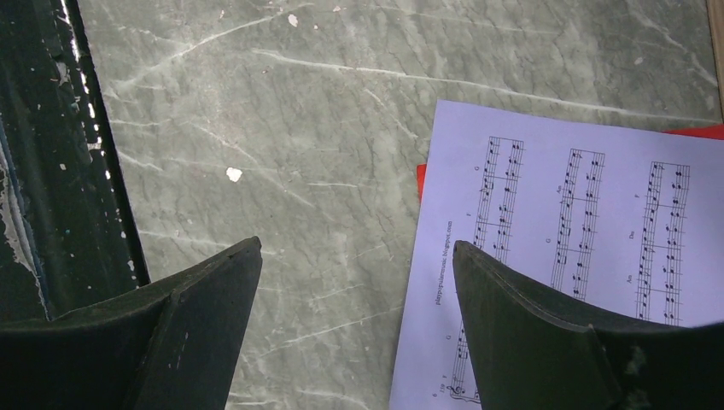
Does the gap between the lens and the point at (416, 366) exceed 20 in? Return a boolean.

False

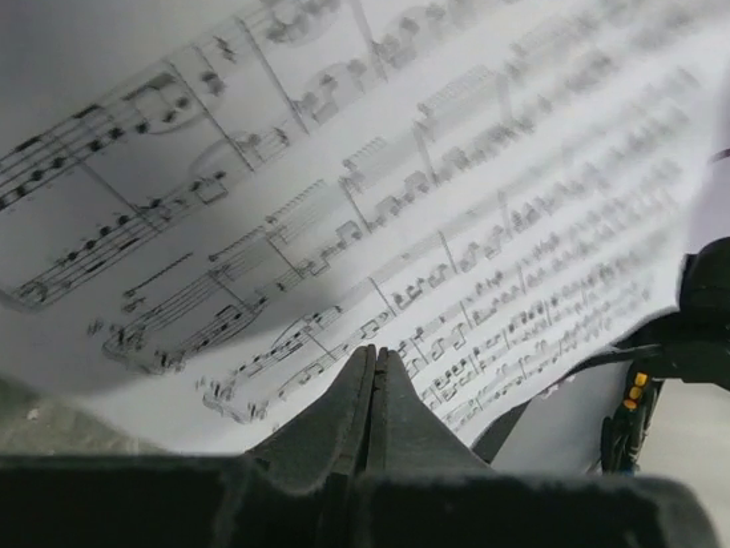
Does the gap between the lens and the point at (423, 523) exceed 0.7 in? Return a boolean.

True

